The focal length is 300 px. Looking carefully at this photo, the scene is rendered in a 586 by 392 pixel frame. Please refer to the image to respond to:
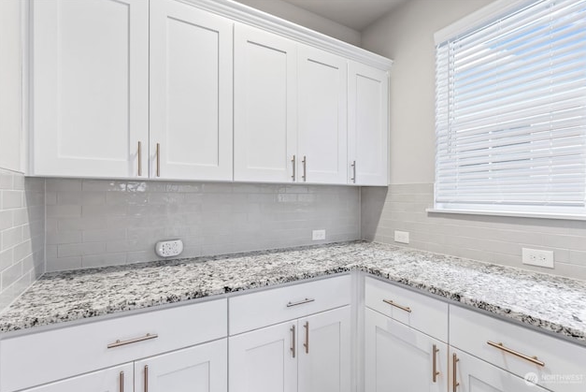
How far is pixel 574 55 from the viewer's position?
140 cm

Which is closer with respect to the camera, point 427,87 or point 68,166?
point 68,166

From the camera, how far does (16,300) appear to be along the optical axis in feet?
3.58

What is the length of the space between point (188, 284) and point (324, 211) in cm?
134

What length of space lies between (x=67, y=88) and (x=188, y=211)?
0.85m

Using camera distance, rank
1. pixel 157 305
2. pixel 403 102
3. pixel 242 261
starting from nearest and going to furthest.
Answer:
pixel 157 305
pixel 242 261
pixel 403 102

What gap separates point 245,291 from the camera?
4.38 ft

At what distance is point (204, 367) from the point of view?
1221 mm

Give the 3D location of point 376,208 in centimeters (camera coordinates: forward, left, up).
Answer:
(244, -68, -10)

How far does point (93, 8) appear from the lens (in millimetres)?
1309

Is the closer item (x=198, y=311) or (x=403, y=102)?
(x=198, y=311)

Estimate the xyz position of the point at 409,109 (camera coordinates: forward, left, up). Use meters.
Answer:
(2.18, -0.85, 0.63)

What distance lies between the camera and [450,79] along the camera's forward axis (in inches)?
75.8

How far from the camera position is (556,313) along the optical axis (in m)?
0.99

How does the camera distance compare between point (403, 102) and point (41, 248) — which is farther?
point (403, 102)

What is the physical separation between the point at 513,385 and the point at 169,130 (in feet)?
5.69

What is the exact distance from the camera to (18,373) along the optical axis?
0.93 metres

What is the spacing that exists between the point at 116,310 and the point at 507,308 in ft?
4.51

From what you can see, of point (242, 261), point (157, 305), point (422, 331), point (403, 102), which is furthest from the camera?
point (403, 102)

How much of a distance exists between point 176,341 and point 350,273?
0.93m

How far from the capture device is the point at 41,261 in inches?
56.1

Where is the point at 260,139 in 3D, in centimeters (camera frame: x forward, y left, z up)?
(173, 19, 32)

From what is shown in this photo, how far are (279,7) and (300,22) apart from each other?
0.61 ft
